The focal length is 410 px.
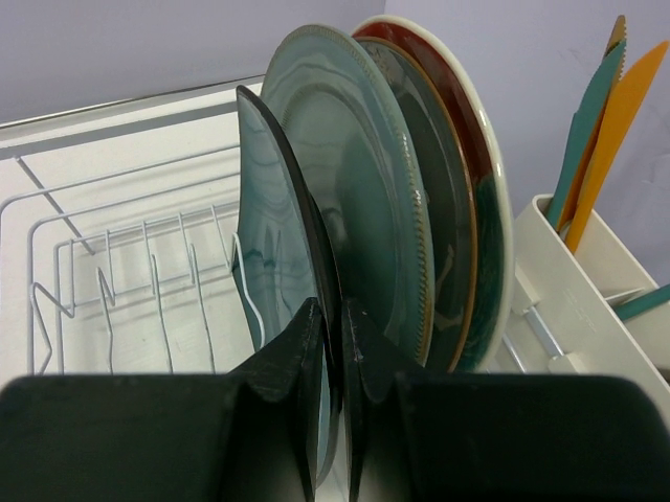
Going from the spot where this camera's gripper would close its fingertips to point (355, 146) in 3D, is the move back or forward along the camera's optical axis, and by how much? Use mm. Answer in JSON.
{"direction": "forward", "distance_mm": 33}

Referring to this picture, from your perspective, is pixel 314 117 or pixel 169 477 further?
pixel 314 117

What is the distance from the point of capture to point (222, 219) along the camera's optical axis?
388mm

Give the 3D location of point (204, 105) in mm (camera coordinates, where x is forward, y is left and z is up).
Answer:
(468, 144, 165)

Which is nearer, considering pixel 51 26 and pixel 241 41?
pixel 51 26

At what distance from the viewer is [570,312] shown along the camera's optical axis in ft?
0.683

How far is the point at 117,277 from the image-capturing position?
353 millimetres

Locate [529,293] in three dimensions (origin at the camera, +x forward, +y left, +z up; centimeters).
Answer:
(22.5, -10.9, -2.4)

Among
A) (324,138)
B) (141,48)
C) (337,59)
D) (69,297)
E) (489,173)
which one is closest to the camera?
(489,173)

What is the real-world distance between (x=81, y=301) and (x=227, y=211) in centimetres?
14.5

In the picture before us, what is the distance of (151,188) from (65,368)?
17.8 centimetres

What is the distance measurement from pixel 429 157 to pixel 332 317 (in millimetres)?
79

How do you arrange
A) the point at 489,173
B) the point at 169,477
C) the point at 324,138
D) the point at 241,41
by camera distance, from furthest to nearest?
the point at 241,41 → the point at 324,138 → the point at 489,173 → the point at 169,477

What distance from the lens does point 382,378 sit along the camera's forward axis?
77 mm

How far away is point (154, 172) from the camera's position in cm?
41.4

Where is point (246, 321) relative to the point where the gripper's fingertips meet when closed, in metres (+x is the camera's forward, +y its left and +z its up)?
(0.188, 0.069, -0.038)

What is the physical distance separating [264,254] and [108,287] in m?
0.194

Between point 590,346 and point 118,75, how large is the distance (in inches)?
20.15

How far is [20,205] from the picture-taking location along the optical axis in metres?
0.388

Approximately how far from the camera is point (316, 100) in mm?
209

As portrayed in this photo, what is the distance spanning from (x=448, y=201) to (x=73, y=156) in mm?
413

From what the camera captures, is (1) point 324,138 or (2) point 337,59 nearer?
(2) point 337,59

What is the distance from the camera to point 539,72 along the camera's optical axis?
324 mm

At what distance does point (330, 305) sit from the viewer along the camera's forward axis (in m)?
0.128

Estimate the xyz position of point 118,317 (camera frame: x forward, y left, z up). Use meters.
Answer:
(0.335, 0.174, -0.056)

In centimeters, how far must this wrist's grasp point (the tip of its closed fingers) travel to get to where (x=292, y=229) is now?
4.8

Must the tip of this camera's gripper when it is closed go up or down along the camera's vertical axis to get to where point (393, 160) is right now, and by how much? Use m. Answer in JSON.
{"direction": "up", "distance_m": 0.054}
